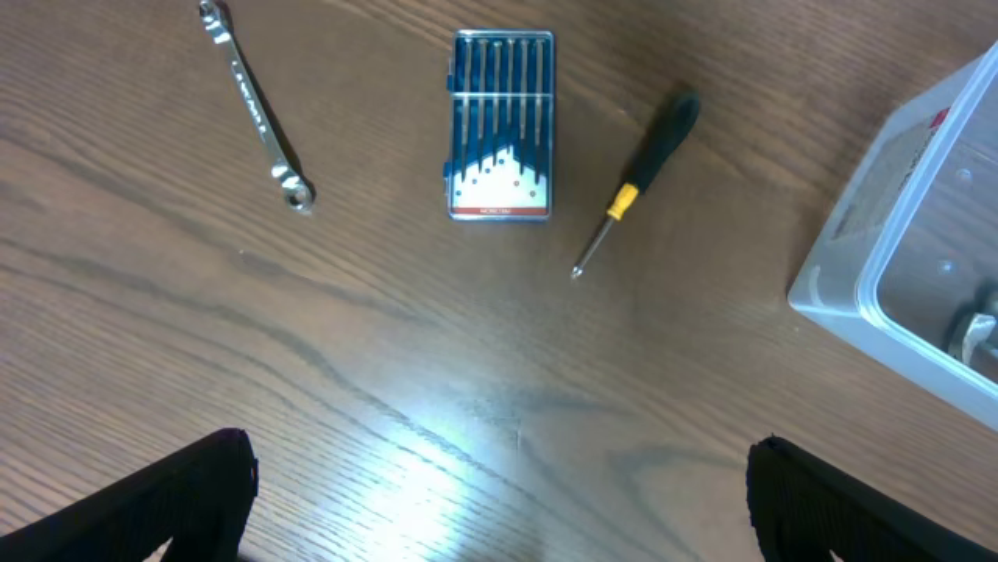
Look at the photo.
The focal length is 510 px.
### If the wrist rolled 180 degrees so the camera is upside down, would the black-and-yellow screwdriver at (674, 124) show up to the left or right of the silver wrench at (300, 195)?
left

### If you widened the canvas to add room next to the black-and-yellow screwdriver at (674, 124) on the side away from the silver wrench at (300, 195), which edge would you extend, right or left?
right

